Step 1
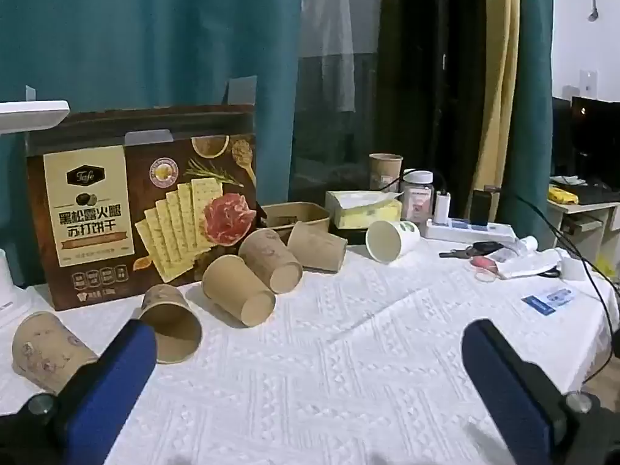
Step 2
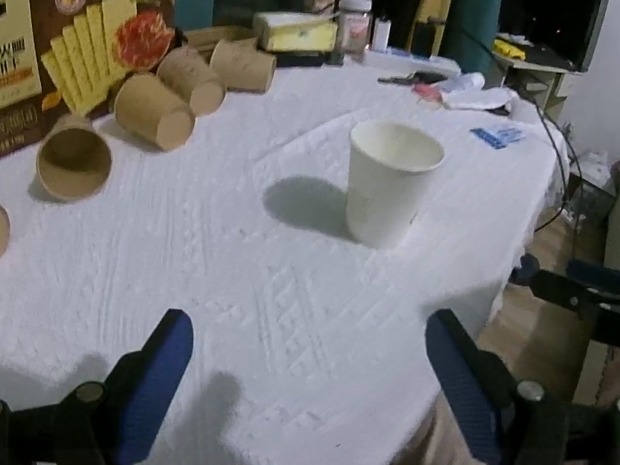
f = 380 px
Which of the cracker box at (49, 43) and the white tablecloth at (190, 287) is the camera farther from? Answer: cracker box
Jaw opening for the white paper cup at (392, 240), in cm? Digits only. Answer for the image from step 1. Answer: 9.4
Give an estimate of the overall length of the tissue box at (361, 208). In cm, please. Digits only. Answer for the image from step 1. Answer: 14.5
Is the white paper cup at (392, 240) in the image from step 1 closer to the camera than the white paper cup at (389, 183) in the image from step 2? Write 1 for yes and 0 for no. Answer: 0
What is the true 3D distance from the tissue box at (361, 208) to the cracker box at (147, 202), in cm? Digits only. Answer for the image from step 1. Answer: 37.8
